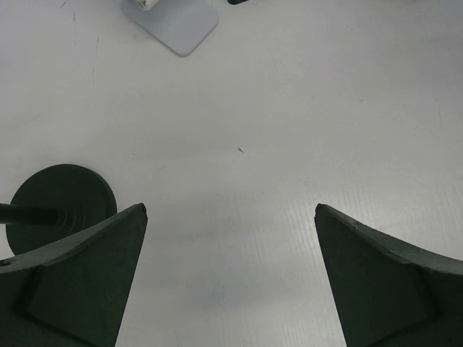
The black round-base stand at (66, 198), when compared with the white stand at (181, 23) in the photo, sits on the left.
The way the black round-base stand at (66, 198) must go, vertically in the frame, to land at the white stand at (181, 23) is up.
